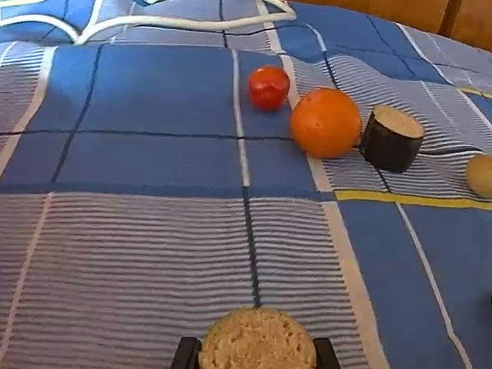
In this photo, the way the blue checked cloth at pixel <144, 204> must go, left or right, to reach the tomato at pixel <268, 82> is right.
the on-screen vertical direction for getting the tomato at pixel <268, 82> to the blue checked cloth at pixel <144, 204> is down
